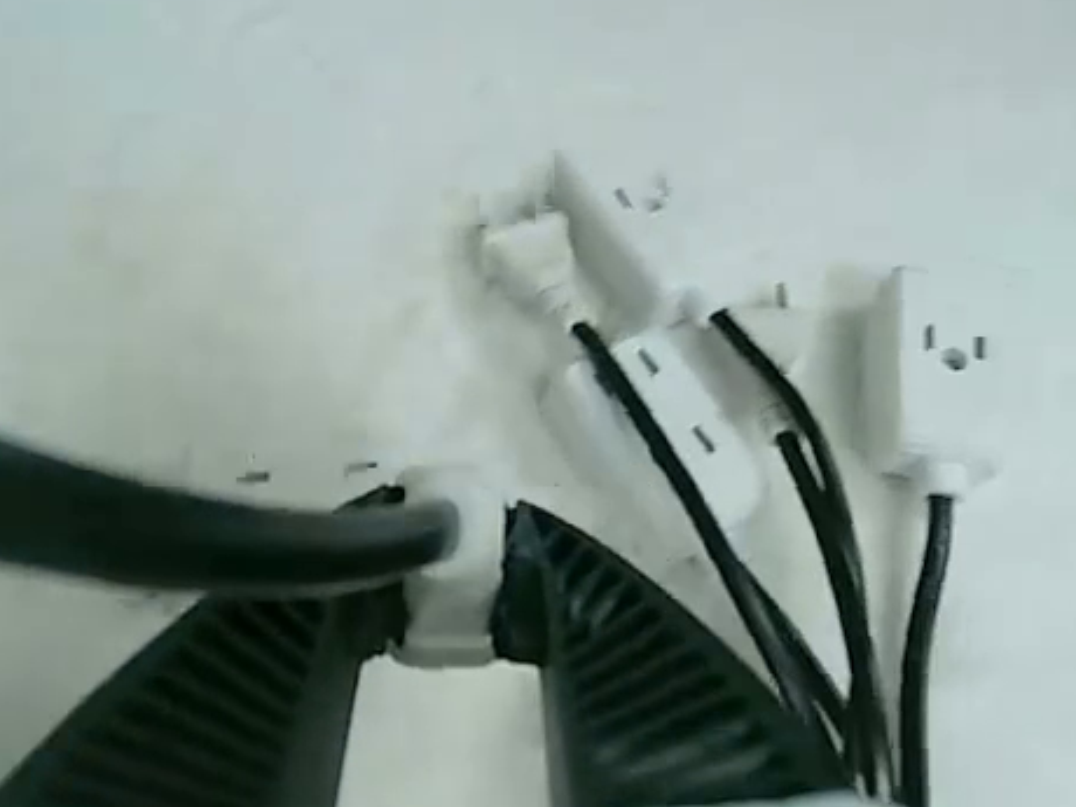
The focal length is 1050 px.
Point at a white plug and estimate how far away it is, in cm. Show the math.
Pixel: (934, 361)
Endpoints: (925, 490), (945, 285)
Span in the image = √((945 − 925)² + (490 − 285)²) = 206 px
Real span ≈ 4.9 cm
Depth = focal length × real span / span in the image = 1050 × 4.9 / 206 = 25.0 cm
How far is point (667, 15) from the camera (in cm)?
31.4
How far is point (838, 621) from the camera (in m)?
0.224
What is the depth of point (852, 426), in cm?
24.8
